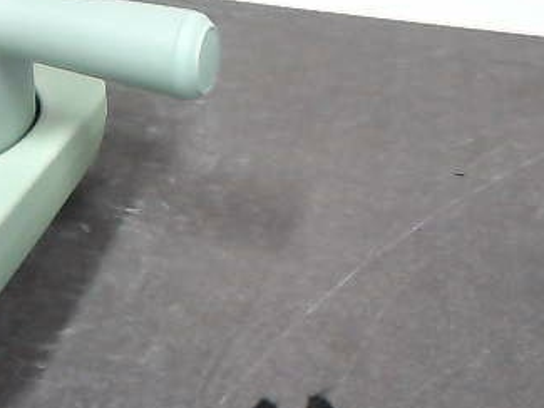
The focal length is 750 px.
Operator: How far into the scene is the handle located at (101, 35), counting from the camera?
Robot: 10.9 inches
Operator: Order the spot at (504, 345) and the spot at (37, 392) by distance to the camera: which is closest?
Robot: The spot at (37, 392)
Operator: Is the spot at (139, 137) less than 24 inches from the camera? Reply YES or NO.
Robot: YES
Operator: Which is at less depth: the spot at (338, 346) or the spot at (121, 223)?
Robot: The spot at (338, 346)
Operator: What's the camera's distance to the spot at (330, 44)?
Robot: 25.2 inches
